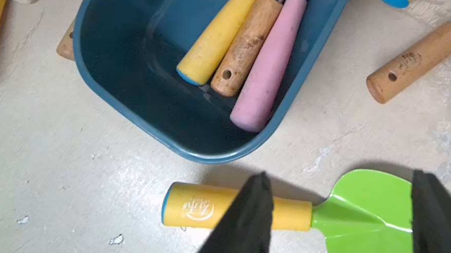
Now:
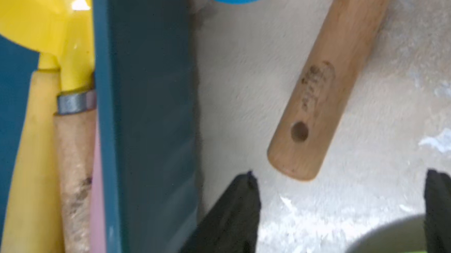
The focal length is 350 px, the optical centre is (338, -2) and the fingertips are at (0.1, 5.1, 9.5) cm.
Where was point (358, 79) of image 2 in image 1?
[421, 77]
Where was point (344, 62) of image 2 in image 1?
[427, 60]
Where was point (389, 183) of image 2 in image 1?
[403, 141]
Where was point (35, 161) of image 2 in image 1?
[239, 11]
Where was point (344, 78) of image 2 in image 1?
[423, 68]
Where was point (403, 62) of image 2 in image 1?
[443, 86]
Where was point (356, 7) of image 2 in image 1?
[444, 41]
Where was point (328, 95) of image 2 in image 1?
[412, 69]
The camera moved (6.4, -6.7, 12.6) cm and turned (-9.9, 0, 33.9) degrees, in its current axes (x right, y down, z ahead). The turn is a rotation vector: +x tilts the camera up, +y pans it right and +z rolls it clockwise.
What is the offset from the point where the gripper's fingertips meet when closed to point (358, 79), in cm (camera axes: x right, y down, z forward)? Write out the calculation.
Same point in image 1: (421, 77)
Lens distortion: small
Corrected for the turn = (421, 77) rotated by (9.9, 0, -33.9) degrees = (432, -40)
Disparity in y = -40 - 79 = -119 px
Pixels from centre = -40 - (-2) = -38 px
Depth = (focal length × move down - pixels from centre × move ahead) / disparity = (350 × (-6.7) - (-38) × 12.6) / (-119) = (-2345 - (-478.8)) / (-119) = -1866.2 / (-119) = 15.7 cm
Right of the camera ≈ 0.9 cm
Down from the camera ≈ 3.4 cm
Offset = (right, down, depth) - fingertips = (0.9, 3.4, 15.7) - (0.1, 5.1, 9.5) = (0.8, -1.7, 6.2) cm
Would closing now pinch that exact spot? no
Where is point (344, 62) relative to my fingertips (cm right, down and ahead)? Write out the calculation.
Same point in image 1: (427, 60)
Lens distortion: small
Corrected for the turn = (427, 60) rotated by (9.9, 0, -33.9) degrees = (429, -57)
Disparity in y = -57 - 62 = -119 px
Pixels from centre = -57 - (-2) = -55 px
Depth = (focal length × move down - pixels from centre × move ahead) / disparity = (350 × (-6.7) - (-55) × 12.6) / (-119) = (-2345 - (-693)) / (-119) = -1652 / (-119) = 13.9 cm
Right of the camera = (x - centre x) × depth / focal length = (344 - 338) × 13.9 / 350 = 0.2 cm
Down from the camera = (y - centre y) × depth / focal length = (62 - (-2)) × 13.9 / 350 = 2.5 cm
Offset = (right, down, depth) - fingertips = (0.2, 2.5, 13.9) - (0.1, 5.1, 9.5) = (0.1, -2.6, 4.4) cm
Would closing now pinch that exact spot? no
